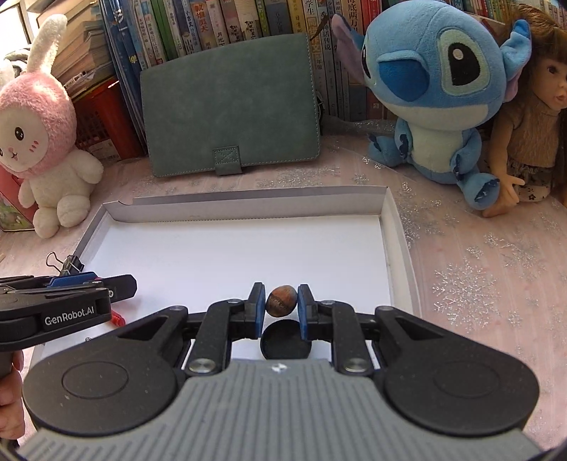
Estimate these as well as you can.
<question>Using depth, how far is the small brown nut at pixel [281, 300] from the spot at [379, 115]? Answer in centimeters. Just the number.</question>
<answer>28.5</answer>
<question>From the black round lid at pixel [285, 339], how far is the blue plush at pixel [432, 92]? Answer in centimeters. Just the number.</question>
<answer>21.0</answer>
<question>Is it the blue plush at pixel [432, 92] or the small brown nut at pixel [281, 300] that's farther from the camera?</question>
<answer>blue plush</answer>
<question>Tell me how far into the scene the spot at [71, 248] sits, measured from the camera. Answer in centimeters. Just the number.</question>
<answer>25.9</answer>
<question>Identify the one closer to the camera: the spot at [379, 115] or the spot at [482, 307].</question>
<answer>spot at [482, 307]</answer>
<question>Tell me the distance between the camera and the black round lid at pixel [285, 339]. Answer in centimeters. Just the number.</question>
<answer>16.1</answer>
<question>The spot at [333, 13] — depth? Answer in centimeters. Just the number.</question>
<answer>23.6</answer>
